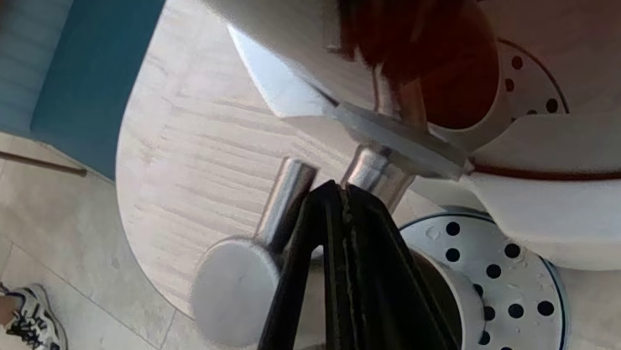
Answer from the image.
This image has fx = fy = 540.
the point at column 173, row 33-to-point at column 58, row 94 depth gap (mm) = 542
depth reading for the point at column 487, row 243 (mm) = 323
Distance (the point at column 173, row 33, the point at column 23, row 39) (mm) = 673
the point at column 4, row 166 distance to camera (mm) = 1948
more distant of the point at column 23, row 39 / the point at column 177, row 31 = point at column 23, row 39
